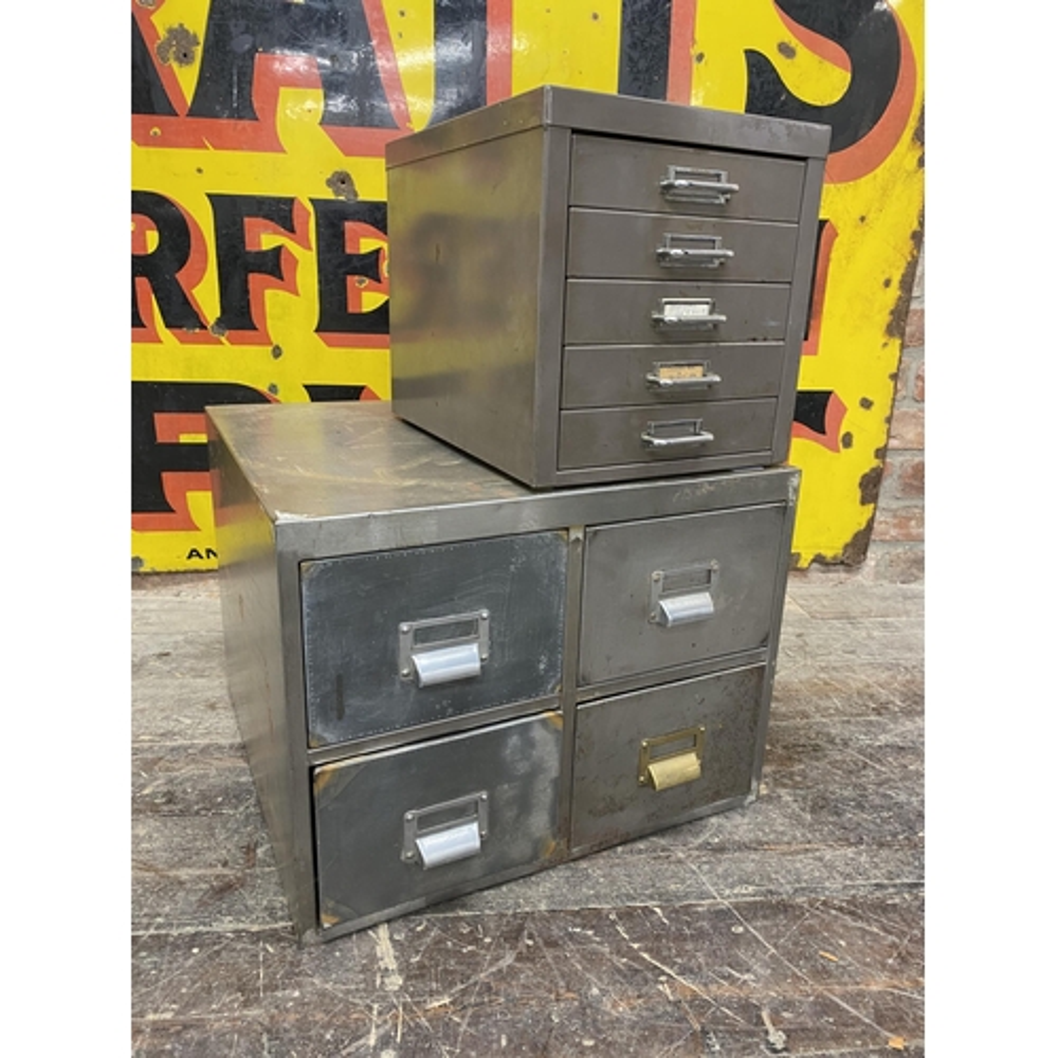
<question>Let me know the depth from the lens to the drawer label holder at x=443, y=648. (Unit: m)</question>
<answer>1.021 meters</answer>
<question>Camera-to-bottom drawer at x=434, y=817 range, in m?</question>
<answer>1.067 meters</answer>
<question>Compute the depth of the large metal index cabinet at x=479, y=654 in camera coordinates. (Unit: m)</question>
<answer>1.032 meters</answer>
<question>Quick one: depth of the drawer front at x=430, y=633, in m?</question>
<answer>1.015 meters</answer>
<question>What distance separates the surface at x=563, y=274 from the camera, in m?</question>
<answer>0.990 meters</answer>
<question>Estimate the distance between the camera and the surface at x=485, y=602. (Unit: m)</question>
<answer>1.027 meters</answer>
